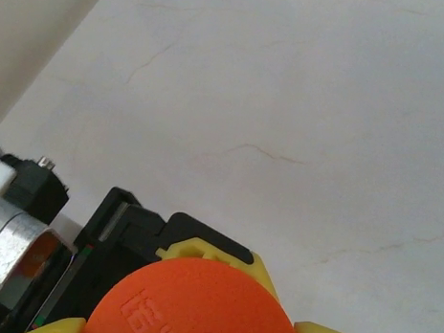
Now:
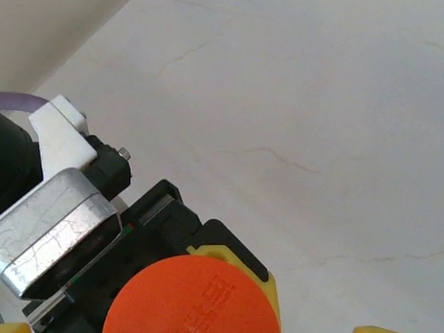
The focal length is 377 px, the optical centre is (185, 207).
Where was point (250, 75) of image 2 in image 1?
[222, 70]
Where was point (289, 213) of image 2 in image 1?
[283, 211]
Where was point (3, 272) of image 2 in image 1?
moved
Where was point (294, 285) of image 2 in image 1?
[299, 288]
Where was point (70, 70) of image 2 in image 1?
[37, 91]
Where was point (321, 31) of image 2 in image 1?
[290, 14]
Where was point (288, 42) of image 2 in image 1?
[257, 30]
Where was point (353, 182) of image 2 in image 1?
[346, 167]
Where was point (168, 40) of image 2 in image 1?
[134, 46]
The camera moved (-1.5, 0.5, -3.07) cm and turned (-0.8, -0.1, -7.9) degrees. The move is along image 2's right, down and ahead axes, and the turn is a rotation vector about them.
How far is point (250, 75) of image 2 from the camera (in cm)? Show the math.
In image 1: (222, 70)
Lens distortion: small
Without the rotation = (222, 70) rotated by (0.8, 0.1, 7.9) degrees = (242, 70)
Disparity in x = 242 - 250 = -8 px, too small to triangulate
Estimated depth ~ 51.4 cm
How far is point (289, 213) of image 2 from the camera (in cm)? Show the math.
In image 1: (283, 211)
Lens distortion: small
Without the rotation = (283, 211) rotated by (0.8, 0.1, 7.9) degrees = (283, 219)
Disparity in x = 283 - 289 = -6 px, too small to triangulate
Estimated depth ~ 42.6 cm
